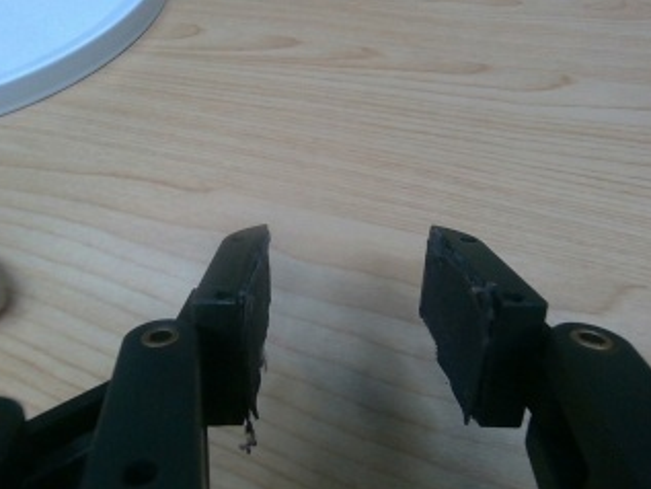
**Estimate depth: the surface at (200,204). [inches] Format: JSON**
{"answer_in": 6.0}

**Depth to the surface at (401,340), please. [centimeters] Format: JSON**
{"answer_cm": 12.5}

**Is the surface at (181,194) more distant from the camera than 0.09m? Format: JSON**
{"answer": true}

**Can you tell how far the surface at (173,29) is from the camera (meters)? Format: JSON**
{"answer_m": 0.214}

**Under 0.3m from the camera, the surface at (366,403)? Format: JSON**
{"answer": true}

